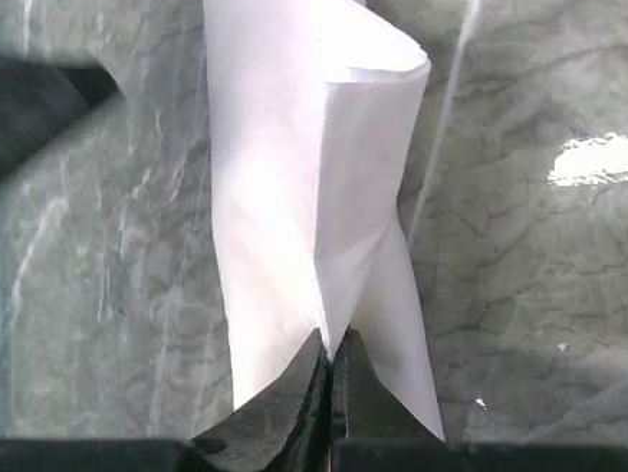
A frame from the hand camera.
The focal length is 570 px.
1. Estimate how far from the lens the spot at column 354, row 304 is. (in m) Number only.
0.136
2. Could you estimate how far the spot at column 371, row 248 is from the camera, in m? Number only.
0.140
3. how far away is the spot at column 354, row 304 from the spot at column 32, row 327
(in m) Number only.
0.267
